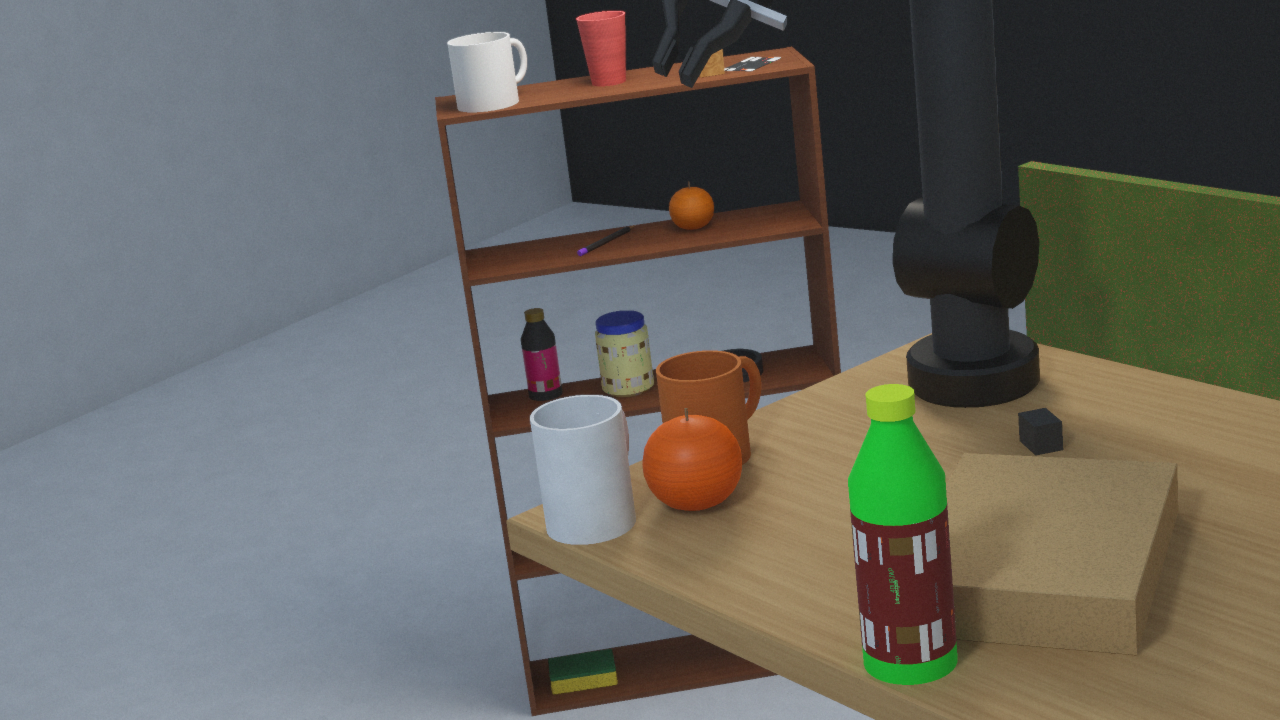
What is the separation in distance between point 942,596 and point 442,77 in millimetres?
4380

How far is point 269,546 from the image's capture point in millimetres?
3693

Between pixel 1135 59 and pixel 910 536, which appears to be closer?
pixel 910 536

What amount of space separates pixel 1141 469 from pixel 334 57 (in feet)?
13.08

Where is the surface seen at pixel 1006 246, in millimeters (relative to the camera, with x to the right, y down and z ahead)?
(310, -96, 1566)

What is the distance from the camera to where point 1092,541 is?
49.42 inches

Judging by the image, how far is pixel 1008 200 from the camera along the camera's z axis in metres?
4.92

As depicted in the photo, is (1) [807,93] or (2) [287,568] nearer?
(1) [807,93]

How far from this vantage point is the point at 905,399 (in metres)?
1.14

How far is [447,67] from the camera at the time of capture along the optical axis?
5389 millimetres

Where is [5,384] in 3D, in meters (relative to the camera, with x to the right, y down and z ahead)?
(-1.496, 0.058, 4.373)

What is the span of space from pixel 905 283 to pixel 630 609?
1.74 metres

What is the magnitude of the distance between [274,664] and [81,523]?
898mm

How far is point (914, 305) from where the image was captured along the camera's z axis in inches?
180.60

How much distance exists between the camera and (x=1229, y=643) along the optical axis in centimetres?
118.9

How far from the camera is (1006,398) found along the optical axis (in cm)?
160.0

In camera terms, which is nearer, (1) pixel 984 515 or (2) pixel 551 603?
(1) pixel 984 515
